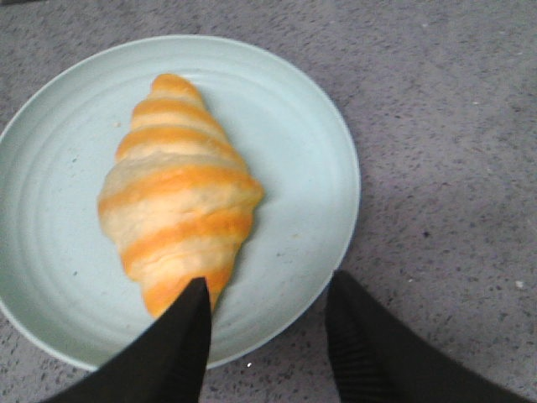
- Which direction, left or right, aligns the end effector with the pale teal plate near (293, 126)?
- Right
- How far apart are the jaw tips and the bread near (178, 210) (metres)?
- 0.09 metres
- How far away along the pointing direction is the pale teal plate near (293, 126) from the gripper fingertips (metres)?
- 0.16 metres
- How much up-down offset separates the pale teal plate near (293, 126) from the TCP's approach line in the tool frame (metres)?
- 0.02 metres up
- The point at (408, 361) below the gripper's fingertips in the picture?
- Yes
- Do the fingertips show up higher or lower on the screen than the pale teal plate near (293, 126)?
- Lower
